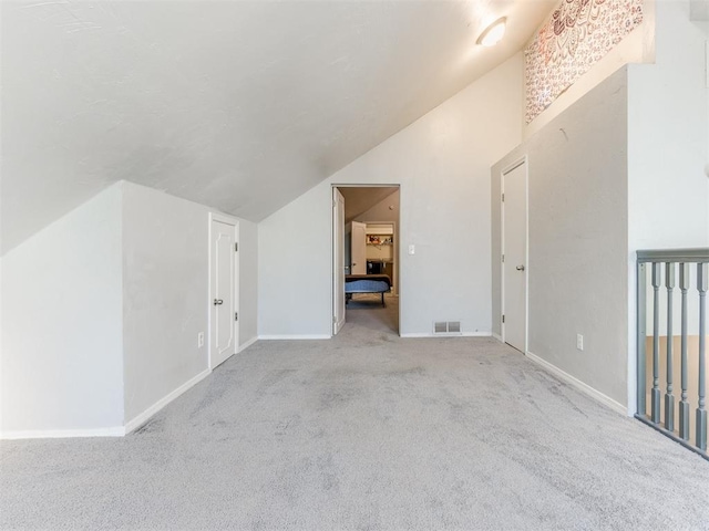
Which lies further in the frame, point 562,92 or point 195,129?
point 562,92

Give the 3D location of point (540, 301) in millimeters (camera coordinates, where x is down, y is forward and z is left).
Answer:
(324, 2754, -1668)

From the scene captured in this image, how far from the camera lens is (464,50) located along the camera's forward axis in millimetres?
2867

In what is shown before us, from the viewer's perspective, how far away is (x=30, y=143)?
118cm

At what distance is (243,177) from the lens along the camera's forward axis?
253 centimetres

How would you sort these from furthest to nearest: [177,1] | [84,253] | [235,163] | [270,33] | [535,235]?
[535,235], [235,163], [84,253], [270,33], [177,1]

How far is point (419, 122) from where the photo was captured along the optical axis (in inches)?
149

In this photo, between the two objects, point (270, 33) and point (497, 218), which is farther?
point (497, 218)

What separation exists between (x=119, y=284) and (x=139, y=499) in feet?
3.45

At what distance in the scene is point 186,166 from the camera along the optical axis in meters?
1.93

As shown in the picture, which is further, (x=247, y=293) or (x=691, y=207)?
(x=247, y=293)

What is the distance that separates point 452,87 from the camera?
3.52m

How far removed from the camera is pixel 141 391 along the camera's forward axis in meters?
1.84

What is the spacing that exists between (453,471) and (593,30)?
3.46m

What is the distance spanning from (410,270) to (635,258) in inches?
87.0

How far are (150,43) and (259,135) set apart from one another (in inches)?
39.8

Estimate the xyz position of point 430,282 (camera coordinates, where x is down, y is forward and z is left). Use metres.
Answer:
(0.21, 3.81, -0.94)

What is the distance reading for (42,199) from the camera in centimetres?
147

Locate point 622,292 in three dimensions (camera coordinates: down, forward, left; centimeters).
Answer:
(17, 188, -164)

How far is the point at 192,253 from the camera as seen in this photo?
2406mm

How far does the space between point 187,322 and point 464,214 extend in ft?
10.6

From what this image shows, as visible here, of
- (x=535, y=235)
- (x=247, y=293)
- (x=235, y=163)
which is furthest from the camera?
(x=247, y=293)

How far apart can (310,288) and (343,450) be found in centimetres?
242
